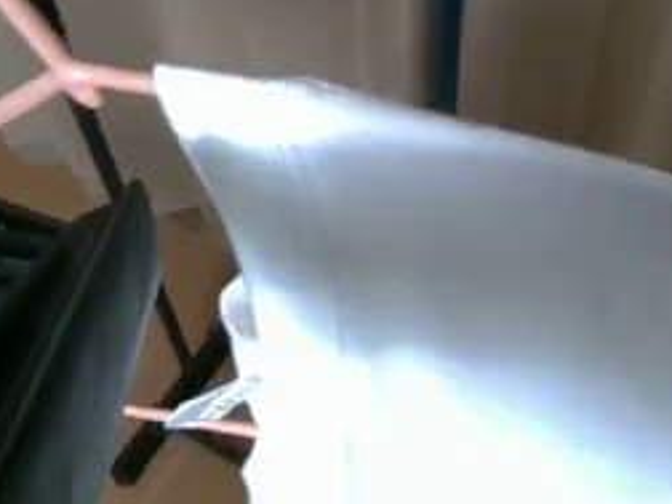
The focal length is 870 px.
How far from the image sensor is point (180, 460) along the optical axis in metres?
1.351

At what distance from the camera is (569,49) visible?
0.785 meters

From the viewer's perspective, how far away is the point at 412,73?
86.5 centimetres

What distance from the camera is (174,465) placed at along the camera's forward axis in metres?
1.348

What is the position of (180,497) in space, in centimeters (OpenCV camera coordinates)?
(-23.2, 36.9, 131.7)

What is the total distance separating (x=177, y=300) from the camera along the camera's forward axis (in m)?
1.485

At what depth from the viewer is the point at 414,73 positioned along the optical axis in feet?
2.846

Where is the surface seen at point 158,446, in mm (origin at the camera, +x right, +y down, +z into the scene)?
(-269, 298, 1345)

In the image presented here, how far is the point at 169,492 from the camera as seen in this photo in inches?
52.08

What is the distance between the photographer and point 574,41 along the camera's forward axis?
2.547 feet

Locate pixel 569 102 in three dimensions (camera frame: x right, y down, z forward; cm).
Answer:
(23.3, -14.9, 84.3)

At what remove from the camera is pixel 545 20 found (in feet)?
2.478
